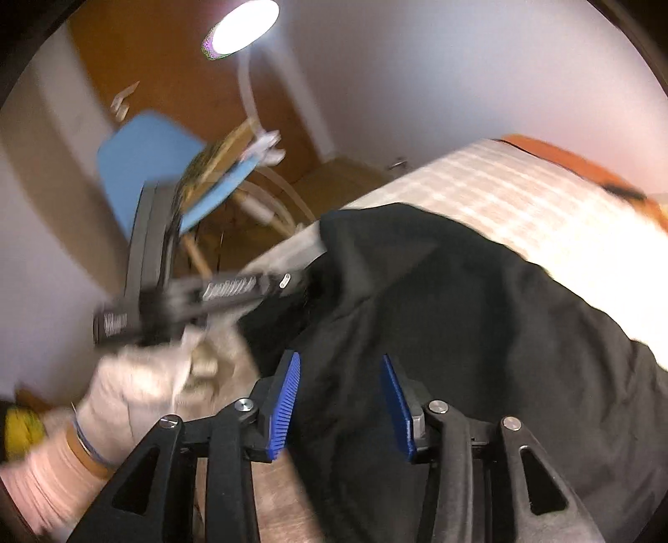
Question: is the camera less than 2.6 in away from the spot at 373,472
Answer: No

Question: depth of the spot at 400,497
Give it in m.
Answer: The distance between the lens and the spot at 400,497 is 0.100 m.

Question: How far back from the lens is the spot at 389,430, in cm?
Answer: The spot at 389,430 appears at a camera distance of 13.2 cm.

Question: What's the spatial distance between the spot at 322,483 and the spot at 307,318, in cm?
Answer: Measured point to point, the spot at 322,483 and the spot at 307,318 are 13.2 cm apart.

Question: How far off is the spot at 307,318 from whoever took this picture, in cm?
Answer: In this image, the depth of the spot at 307,318 is roughly 21.5 cm.

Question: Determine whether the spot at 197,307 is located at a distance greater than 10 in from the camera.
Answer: No

